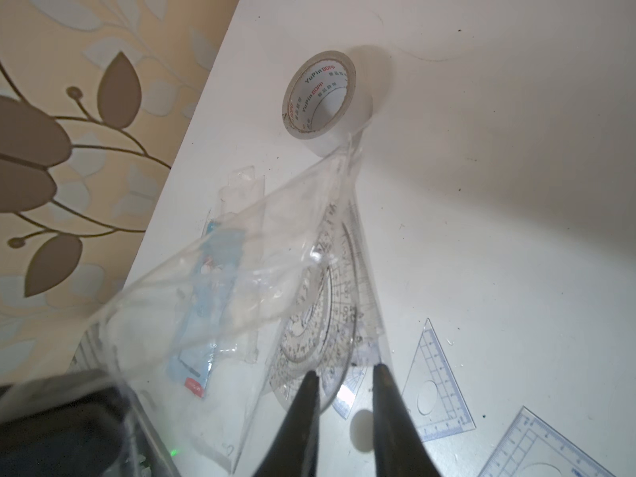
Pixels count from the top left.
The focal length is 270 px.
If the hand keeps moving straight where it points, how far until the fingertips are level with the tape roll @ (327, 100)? Roughly 12.5 inches ahead of the tips.
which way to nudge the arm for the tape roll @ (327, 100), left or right Left.
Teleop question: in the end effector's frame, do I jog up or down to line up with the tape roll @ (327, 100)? The gripper should go up.
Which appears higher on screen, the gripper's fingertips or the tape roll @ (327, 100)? The tape roll @ (327, 100) is higher in the photo.
